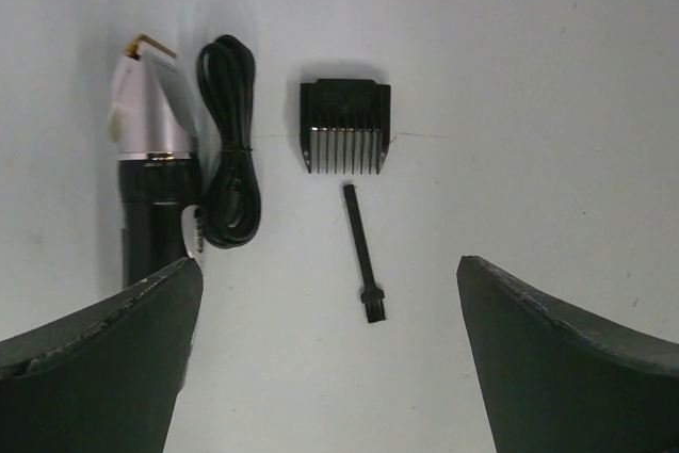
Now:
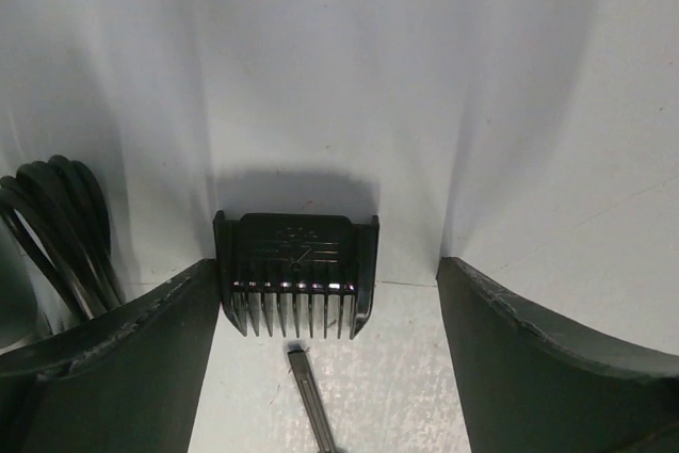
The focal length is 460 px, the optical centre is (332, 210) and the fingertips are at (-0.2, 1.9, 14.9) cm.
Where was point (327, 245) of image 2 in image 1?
[362, 98]
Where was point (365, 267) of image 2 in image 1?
[384, 114]
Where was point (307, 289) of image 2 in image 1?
[351, 129]
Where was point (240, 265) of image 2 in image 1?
[312, 113]
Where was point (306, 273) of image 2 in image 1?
[349, 119]
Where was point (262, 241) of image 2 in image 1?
[326, 95]
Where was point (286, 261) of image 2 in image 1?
[338, 108]
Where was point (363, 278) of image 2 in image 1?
[383, 123]
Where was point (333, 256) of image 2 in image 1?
[365, 105]
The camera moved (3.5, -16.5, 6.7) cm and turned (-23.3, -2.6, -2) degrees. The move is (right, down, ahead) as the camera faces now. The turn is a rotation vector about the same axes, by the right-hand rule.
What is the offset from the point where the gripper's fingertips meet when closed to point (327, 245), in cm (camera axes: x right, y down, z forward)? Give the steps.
Same point in image 1: (362, 98)
Lens distortion: small
Corrected for the turn = (362, 98) rotated by (23.3, 2.6, 2) degrees = (401, -136)
Shift in y = -136 − 245 = -381 px
Pixels from centre = -136 − 210 = -346 px
Depth = (focal length × move down − pixels from centre × move ahead) / shift = (460 × (-16.5) − (-346) × 6.7) / (-381) = (-7590 − (-2318.2)) / (-381) = -5271.8 / (-381) = 13.8 cm
Right of the camera = (x − centre x) × depth / focal length = (327 − 332) × 13.8 / 460 = -0.1 cm
Down from the camera = (y − centre y) × depth / focal length = (245 − 210) × 13.8 / 460 = 1.1 cm
Offset = (right, down, depth) − fingertips = (-0.1, 1.1, 13.8) − (-0.2, 1.9, 14.9) = (0.1, -0.8, -1.1) cm
Is that point where the fingertips would close? maybe
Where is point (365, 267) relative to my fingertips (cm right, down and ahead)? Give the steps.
Same point in image 1: (384, 114)
Lens distortion: small
Corrected for the turn = (384, 114) rotated by (23.3, 2.6, 2) degrees = (426, -112)
Shift in y = -112 − 267 = -379 px
Pixels from centre = -112 − 210 = -322 px
Depth = (focal length × move down − pixels from centre × move ahead) / shift = (460 × (-16.5) − (-322) × 6.7) / (-379) = (-7590 − (-2157.4)) / (-379) = -5432.6 / (-379) = 14.3 cm
Right of the camera = (x − centre x) × depth / focal length = (365 − 332) × 14.3 / 460 = 1.0 cm
Down from the camera = (y − centre y) × depth / focal length = (267 − 210) × 14.3 / 460 = 1.8 cm
Offset = (right, down, depth) − fingertips = (1.0, 1.8, 14.3) − (-0.2, 1.9, 14.9) = (1.2, -0.1, -0.6) cm
Is that point where the fingertips would close? yes
